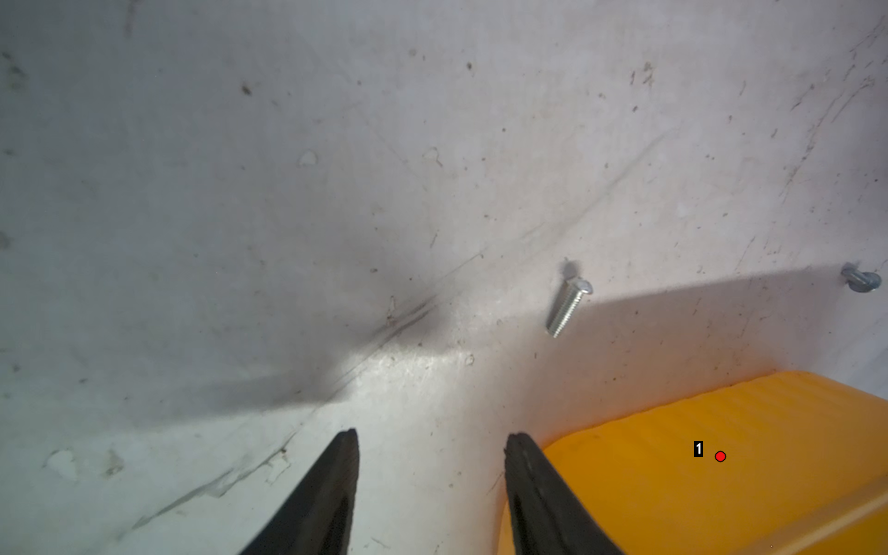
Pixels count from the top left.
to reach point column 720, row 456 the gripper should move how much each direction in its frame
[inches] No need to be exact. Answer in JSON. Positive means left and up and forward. {"left_in": -5, "up_in": -1, "forward_in": 1}
